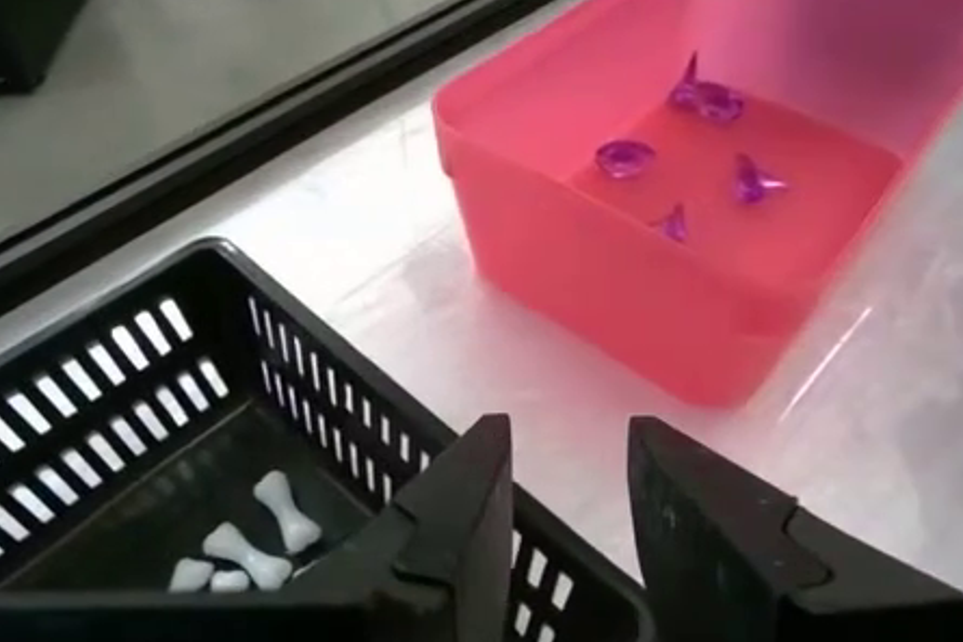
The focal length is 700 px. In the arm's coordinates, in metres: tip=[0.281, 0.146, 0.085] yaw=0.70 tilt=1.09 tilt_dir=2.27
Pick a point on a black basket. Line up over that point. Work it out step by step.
Black basket: at (57, 476)
Spot straight below the gripper: (560, 549)
Offset right in the picture: about -0.131 m
Offset up in the picture: about 0.034 m
Picture right, in the arm's axes = (cos(yaw), sin(yaw)) = (cos(0.70), sin(0.70)) = (0.765, 0.644)
Picture up, in the arm's axes = (-sin(yaw), cos(yaw)) = (-0.644, 0.765)
Move = offset right * picture right + offset up * picture up = -0.131 * (0.765, 0.644) + 0.034 * (-0.644, 0.765) = (-0.122, -0.058) m
Goal = tip + move = (0.281, 0.146) + (-0.122, -0.058) = (0.159, 0.088) m
Distance to move = sqrt((-0.122)^2 + (-0.058)^2) = 0.135 m
Lined up before moving (within 0.02 m)? 0.135 >= 0.02, so no
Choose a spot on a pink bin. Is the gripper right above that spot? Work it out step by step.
Pink bin: at (855, 44)
Spot straight below the gripper: (560, 549)
Offset right in the picture: about 0.130 m
Offset up in the picture: about 0.215 m
Picture right, in the arm's axes = (cos(yaw), sin(yaw)) = (cos(0.70), sin(0.70)) = (0.765, 0.644)
Picture up, in the arm's axes = (-sin(yaw), cos(yaw)) = (-0.644, 0.765)
Move = offset right * picture right + offset up * picture up = 0.130 * (0.765, 0.644) + 0.215 * (-0.644, 0.765) = (-0.039, 0.248) m
Goal = tip + move = (0.281, 0.146) + (-0.039, 0.248) = (0.242, 0.394) m
Distance to move = sqrt((-0.039)^2 + 0.248^2) = 0.251 m
Lined up (within 0.02 m)? 0.251 >= 0.02, so no
